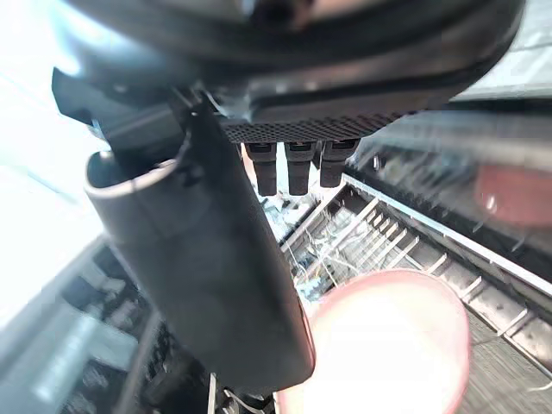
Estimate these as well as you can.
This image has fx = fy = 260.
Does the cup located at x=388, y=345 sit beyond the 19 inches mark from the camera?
no
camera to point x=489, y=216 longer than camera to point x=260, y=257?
yes
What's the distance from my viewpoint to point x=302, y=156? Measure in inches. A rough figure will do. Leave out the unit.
6
